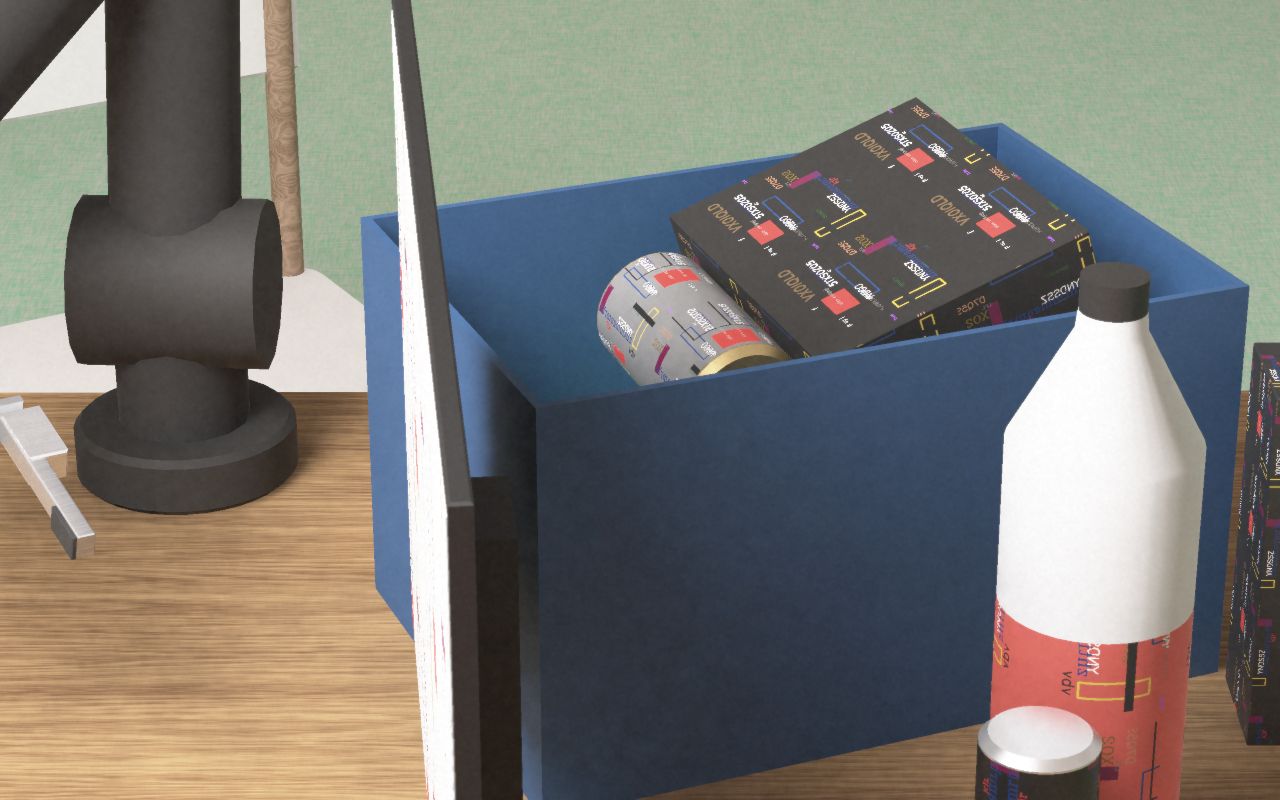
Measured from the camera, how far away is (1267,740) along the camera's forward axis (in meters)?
1.64

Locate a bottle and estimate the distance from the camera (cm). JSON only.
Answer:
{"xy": [1103, 540], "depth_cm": 139.7}

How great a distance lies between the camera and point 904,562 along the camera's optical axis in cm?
160.3

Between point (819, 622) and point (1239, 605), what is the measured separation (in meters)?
0.23

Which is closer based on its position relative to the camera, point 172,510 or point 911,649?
point 911,649

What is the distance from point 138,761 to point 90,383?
1.30m

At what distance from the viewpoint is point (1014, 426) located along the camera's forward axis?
1.42m

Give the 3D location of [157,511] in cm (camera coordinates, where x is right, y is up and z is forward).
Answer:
(-27.8, -6.4, 187.5)

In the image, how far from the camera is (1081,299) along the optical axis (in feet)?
4.57

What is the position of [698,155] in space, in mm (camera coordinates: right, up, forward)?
(85, 357, 4747)

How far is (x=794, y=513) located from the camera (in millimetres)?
1566

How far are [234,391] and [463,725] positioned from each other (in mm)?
917

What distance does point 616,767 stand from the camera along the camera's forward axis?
1583 millimetres

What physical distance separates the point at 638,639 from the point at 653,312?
0.615 feet

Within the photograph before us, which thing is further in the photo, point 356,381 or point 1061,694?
point 356,381

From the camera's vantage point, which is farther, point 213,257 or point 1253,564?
point 213,257

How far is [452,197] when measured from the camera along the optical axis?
4.59 metres

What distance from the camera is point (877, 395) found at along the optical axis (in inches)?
61.31
